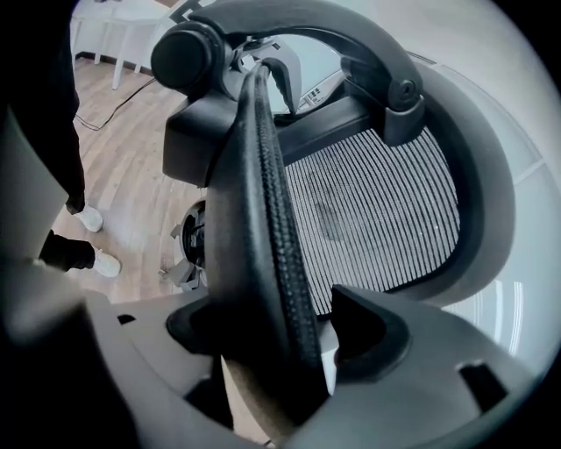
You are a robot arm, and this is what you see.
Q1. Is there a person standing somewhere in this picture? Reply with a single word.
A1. Yes

Q2. Quick check: how far is the backrest located at <255, 194> from the surface at <197, 194>, in cm?
A2. ~108.3 centimeters

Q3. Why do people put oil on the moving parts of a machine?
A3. Oil reduces friction between the parts, so they run more smoothly and wear out more slowly.

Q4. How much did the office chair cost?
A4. Can't tell from a photo.

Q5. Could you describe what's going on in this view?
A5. A wide, rounded view shows a black office chair with a striped mesh panel and a dark armrest, with the grey jaws of a gripper at the bottom. On the left, someone in dark trousers and white shoes stands on a light wood-look floor. A thin dark cable lies on the floor, and the legs of white furniture show near the top.

